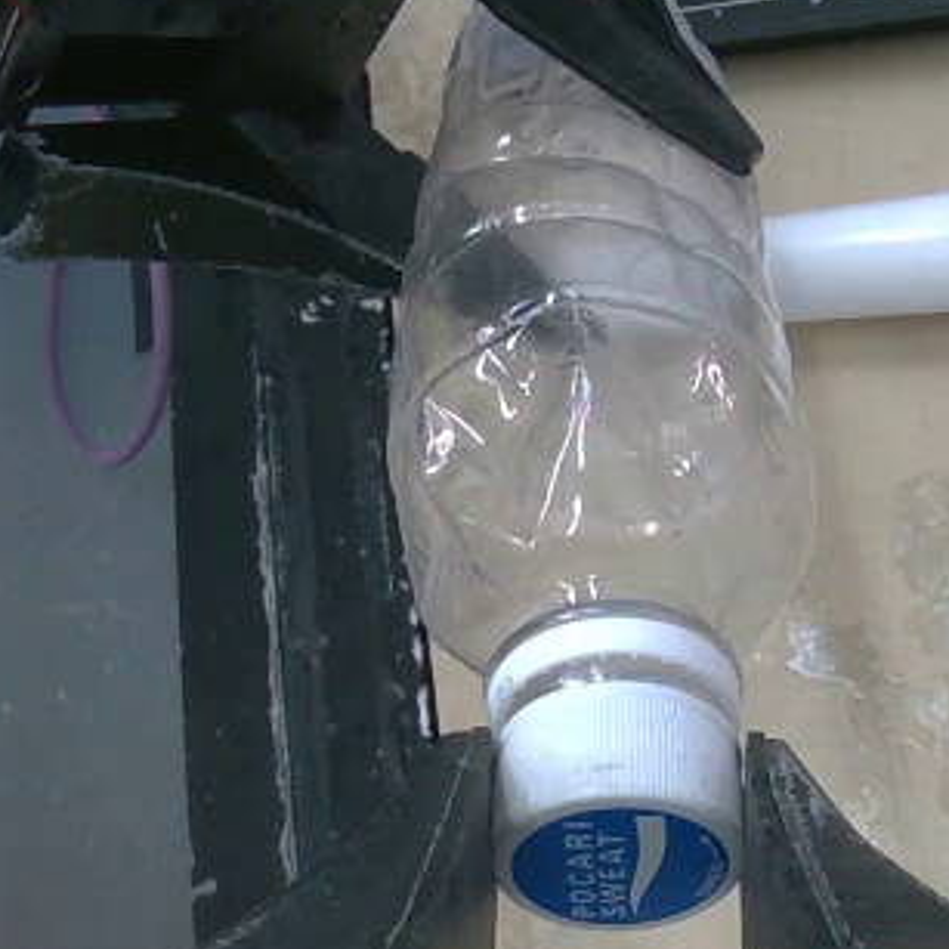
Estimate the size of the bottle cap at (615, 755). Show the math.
Real span ≈ 3.6 cm
Endpoints: (615, 616), (615, 925)
Span in the image = 925 - 616 = 309 px
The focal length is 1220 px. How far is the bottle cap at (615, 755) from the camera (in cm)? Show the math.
Depth = focal length · real span / span in the image = 1220 · 3.6 / 309 = 14.2 cm
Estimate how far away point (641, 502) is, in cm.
15.5
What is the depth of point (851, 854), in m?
0.104
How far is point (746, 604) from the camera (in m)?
0.162
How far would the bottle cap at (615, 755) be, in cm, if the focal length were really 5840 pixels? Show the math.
Depth = focal length · real span / span in the image = 5840 · 3.6 / 309 = 68.0 cm
